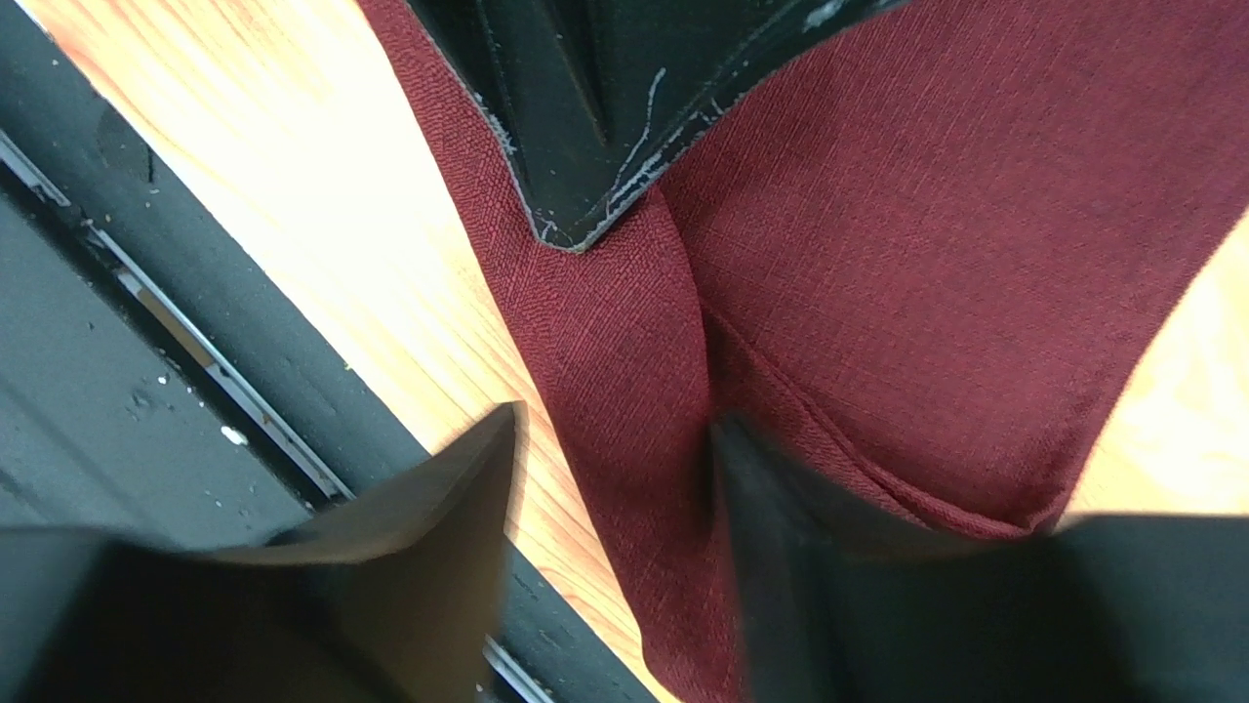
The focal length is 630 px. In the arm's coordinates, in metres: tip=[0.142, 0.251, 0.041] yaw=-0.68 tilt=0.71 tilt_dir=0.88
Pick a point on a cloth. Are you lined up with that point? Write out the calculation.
Cloth: at (895, 271)
Going straight down, the gripper lands at: (614, 421)
Error right in the picture ≈ 0.075 m
Error up in the picture ≈ 0.033 m
Picture right, in the arm's axes = (cos(yaw), sin(yaw)) = (cos(-0.68), sin(-0.68)) = (0.778, -0.629)
Picture up, in the arm's axes = (-sin(yaw), cos(yaw)) = (0.629, 0.778)
Move = error right × picture right + error up × picture up = 0.075 × (0.778, -0.629) + 0.033 × (0.629, 0.778) = (0.079, -0.022) m
Target = tip + move = (0.142, 0.251) + (0.079, -0.022) = (0.221, 0.229) m
Distance to move = √(0.079² + (-0.022)²) = 0.082 m
Lined up (within 0.02 m)? 0.082 ≥ 0.02, so no
